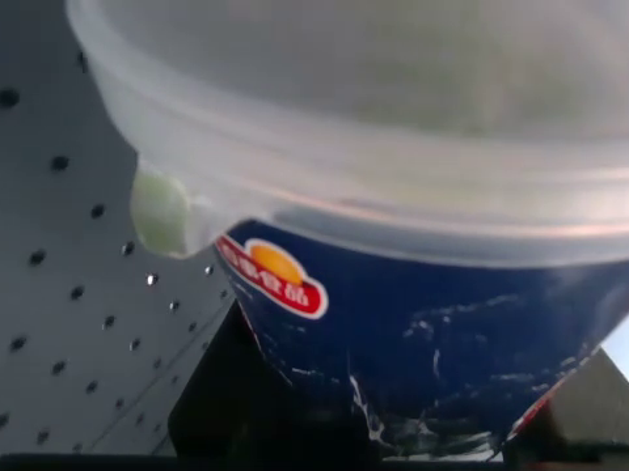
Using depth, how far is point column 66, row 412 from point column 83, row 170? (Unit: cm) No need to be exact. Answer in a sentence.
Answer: A string stretched from point column 66, row 412 to point column 83, row 170 would measure 11 centimetres.
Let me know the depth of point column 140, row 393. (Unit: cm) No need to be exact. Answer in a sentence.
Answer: Measured from the camera, point column 140, row 393 is 24 centimetres away.
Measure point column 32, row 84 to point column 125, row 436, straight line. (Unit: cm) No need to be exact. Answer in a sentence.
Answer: Point column 32, row 84 and point column 125, row 436 are 18 centimetres apart.
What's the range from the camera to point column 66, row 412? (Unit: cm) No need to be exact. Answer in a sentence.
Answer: The camera is separated from point column 66, row 412 by 20 centimetres.
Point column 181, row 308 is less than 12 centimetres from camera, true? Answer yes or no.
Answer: no
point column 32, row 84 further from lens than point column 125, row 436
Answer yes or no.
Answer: no
